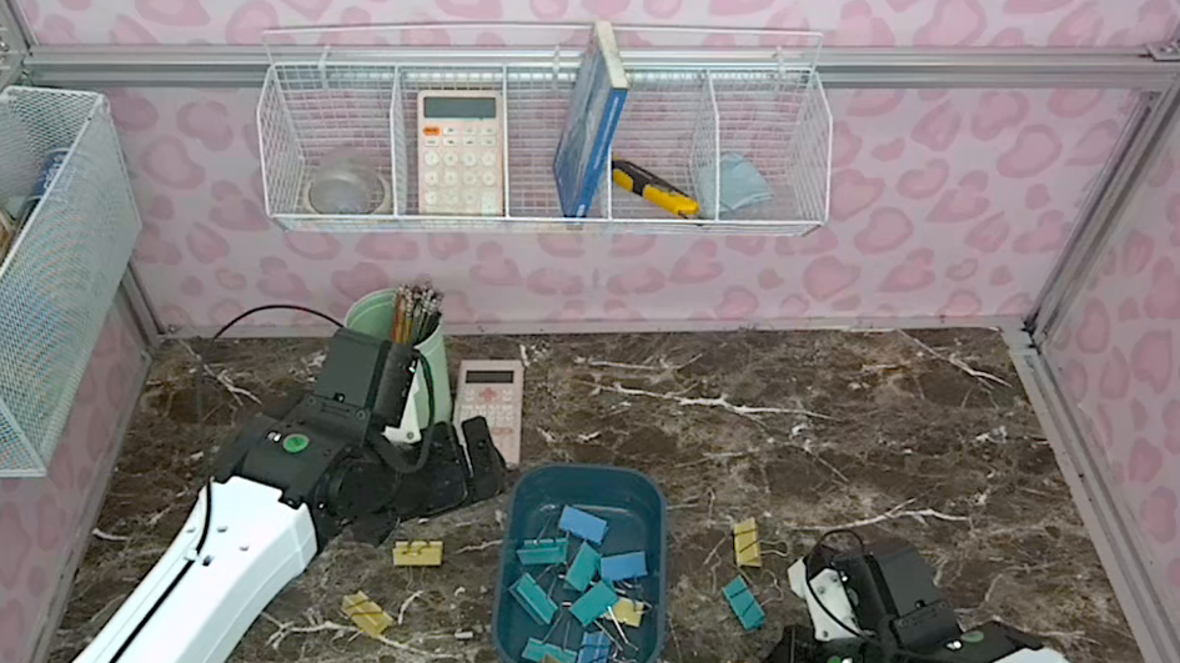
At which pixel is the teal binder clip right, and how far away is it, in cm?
(751, 611), 95.9 cm
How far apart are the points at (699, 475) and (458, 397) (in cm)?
30.7
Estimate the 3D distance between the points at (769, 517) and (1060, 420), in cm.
41.9
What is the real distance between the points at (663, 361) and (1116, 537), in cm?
55.4
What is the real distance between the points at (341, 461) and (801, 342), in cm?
80.3
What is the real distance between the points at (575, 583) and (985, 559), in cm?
44.8
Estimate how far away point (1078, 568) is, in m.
1.002
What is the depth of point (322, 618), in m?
0.974
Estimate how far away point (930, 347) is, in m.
1.212
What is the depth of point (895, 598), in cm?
70.3
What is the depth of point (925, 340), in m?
1.222
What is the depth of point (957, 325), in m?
1.246
